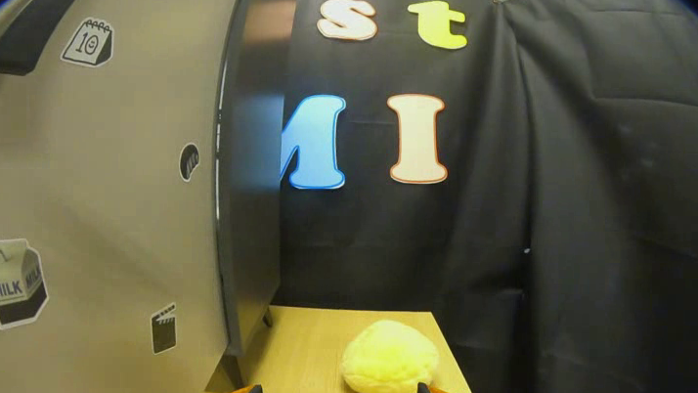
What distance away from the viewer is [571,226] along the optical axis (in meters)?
0.603

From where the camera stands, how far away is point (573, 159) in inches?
24.47

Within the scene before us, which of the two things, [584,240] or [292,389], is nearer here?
[292,389]

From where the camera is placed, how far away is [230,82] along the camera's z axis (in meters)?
0.331

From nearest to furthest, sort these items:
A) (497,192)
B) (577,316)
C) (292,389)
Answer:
(292,389) → (577,316) → (497,192)

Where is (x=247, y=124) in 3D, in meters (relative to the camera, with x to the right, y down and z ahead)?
(-0.133, -0.115, 0.398)

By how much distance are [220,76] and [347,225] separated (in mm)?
500

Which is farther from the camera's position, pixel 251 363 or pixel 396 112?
pixel 396 112

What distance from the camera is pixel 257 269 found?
459 mm

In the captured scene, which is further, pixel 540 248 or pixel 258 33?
pixel 540 248

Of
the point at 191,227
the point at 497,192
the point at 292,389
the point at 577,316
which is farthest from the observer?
the point at 497,192

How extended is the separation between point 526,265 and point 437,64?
0.679 metres

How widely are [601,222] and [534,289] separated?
10.24 inches

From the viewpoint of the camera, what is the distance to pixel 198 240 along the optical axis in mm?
294

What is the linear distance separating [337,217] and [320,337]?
315 mm

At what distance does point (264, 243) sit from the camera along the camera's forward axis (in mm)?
511

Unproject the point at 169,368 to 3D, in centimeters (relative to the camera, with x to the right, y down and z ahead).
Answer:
(-16.3, 16.3, 20.3)

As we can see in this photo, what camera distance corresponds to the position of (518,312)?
695 mm

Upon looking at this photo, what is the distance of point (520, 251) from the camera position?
2.322 ft

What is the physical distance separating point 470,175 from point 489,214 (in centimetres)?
12.6

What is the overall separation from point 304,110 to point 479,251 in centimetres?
59.6

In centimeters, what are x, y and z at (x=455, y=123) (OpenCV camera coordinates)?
(28.2, -23.5, 79.6)

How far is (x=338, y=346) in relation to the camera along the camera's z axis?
0.531 meters
